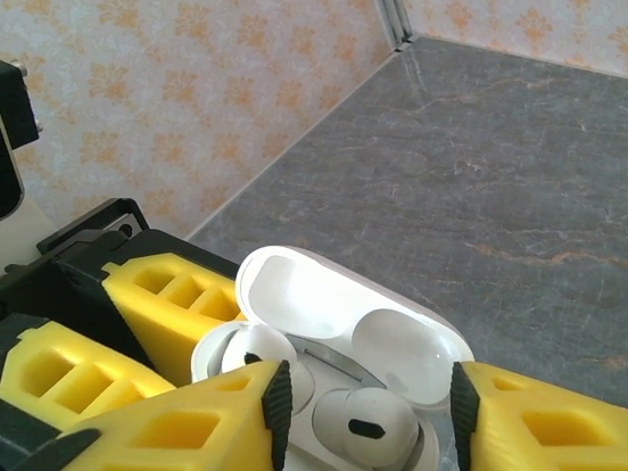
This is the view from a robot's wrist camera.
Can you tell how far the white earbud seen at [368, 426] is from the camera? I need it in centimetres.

9.0 cm

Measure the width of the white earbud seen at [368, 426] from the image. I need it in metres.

0.015 m

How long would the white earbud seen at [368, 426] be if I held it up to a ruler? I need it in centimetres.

2.3 cm

